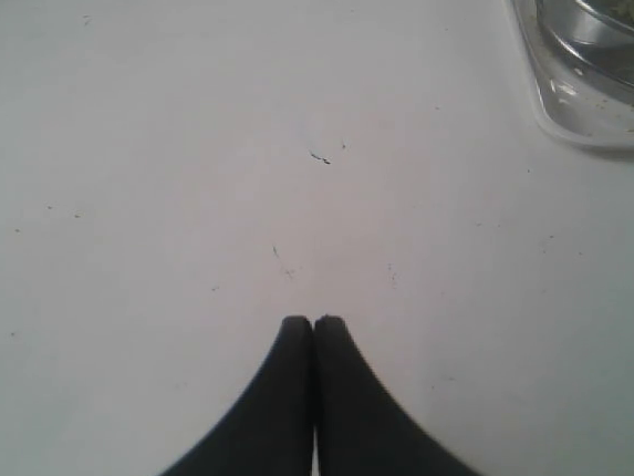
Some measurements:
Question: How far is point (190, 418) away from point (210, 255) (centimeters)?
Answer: 8.3 centimeters

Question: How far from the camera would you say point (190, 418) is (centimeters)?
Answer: 22.7 centimeters

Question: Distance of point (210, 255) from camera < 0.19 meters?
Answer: no

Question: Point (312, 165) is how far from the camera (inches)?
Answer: 12.4 inches

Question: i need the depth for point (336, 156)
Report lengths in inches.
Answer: 12.5 inches

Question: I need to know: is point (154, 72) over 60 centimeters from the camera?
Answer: no

